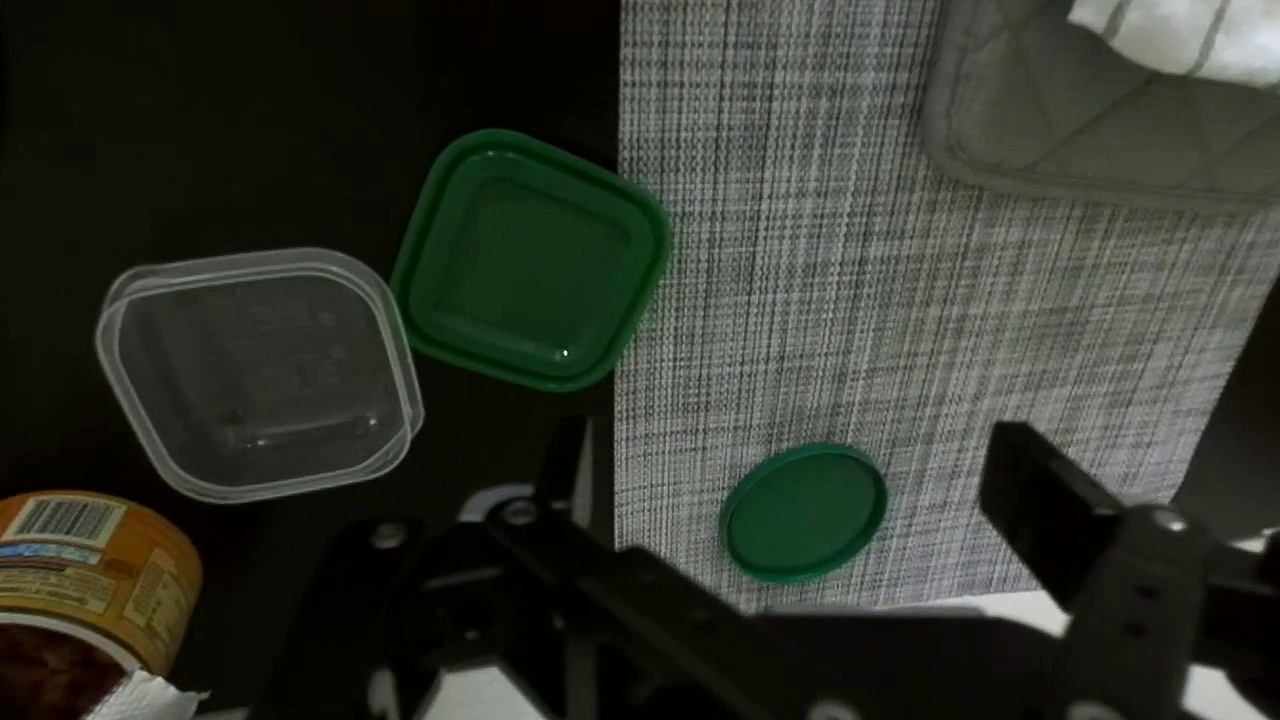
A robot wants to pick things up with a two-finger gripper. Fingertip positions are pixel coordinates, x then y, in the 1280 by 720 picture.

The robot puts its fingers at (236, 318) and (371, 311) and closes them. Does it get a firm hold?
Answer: No

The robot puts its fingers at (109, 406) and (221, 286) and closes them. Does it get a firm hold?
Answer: No

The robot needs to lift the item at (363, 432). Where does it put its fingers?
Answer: [[109, 422], [287, 394]]

